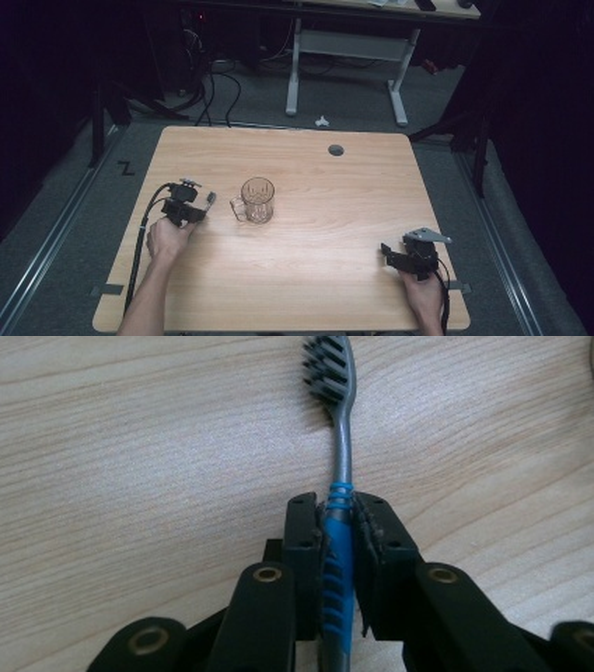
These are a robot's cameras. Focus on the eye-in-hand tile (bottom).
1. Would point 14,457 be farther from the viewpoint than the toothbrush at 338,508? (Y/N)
Y
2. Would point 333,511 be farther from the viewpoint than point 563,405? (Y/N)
N
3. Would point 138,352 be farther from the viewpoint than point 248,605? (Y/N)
Y
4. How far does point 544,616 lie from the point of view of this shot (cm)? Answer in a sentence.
The distance between the camera and point 544,616 comes out to 11.0 cm.
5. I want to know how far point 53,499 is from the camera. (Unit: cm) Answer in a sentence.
Point 53,499 has a depth from the camera of 11.2 cm.
